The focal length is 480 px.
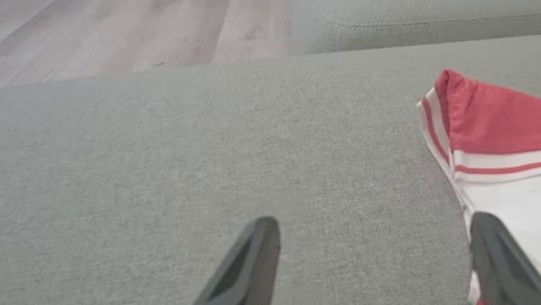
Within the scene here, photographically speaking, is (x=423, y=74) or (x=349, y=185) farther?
(x=423, y=74)

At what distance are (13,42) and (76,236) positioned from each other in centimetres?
174.8

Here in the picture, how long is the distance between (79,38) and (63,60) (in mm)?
196

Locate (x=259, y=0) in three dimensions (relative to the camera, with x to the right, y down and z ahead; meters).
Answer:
(-0.035, -0.598, 1.997)

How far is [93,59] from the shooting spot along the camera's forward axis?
1.58 metres

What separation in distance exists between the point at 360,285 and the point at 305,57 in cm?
28.6

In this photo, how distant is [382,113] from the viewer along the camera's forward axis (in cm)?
33.0

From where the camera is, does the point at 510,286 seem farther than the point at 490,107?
No

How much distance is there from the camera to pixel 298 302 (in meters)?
0.21

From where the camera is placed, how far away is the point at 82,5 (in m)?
2.11

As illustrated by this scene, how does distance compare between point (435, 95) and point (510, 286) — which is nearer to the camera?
point (510, 286)

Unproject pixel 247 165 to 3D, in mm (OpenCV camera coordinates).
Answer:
(-13, 8, 301)

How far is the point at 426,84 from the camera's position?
360mm

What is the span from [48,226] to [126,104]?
145 mm

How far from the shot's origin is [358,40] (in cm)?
65.1

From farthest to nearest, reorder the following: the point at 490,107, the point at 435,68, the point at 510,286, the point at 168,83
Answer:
the point at 168,83 → the point at 435,68 → the point at 490,107 → the point at 510,286

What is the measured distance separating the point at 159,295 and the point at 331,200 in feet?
0.32

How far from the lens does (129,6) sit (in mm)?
2039

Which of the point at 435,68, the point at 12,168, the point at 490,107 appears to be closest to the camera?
the point at 490,107

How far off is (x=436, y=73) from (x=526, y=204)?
0.605 feet

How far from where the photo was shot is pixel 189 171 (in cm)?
30.5

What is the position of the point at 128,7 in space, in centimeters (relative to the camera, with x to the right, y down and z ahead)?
(-53.3, -55.5, 203.9)

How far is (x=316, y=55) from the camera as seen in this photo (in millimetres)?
461
